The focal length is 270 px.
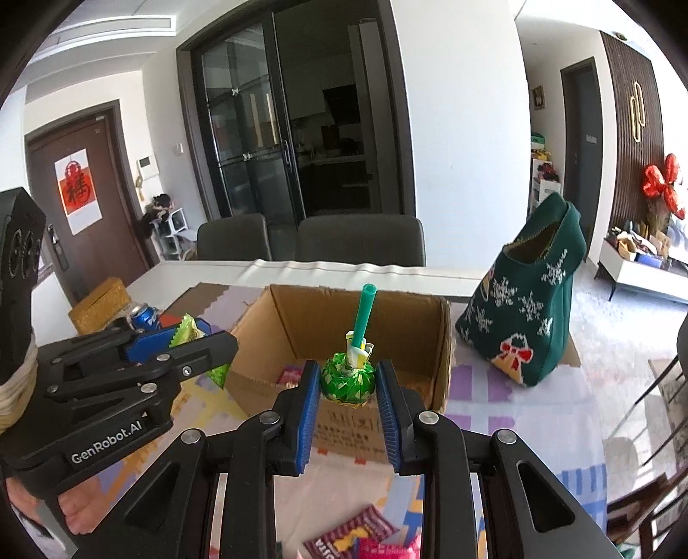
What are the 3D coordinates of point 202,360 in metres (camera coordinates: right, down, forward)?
(-0.072, 0.031, 0.114)

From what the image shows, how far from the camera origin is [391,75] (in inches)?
36.15

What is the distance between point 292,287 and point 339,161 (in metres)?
3.285

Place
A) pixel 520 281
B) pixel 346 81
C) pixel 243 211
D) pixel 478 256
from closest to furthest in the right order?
pixel 520 281
pixel 478 256
pixel 243 211
pixel 346 81

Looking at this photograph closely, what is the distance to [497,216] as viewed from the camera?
1.157 meters

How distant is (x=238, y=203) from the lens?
5.950ft

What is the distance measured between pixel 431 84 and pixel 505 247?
3.632ft

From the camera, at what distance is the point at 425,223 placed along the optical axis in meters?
1.315

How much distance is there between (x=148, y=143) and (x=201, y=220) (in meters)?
0.956

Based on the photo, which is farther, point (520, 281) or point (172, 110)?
point (172, 110)

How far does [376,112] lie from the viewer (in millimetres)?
1232

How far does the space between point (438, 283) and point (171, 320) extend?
0.681m

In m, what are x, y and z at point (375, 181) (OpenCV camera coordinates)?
(0.171, -0.711, 1.526)

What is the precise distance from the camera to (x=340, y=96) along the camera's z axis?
2803mm

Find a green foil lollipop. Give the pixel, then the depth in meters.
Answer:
[347, 381], 0.104 meters

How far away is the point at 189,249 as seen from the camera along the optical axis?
6.009ft

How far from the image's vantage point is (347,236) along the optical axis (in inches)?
28.29

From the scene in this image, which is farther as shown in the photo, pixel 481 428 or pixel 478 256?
pixel 478 256
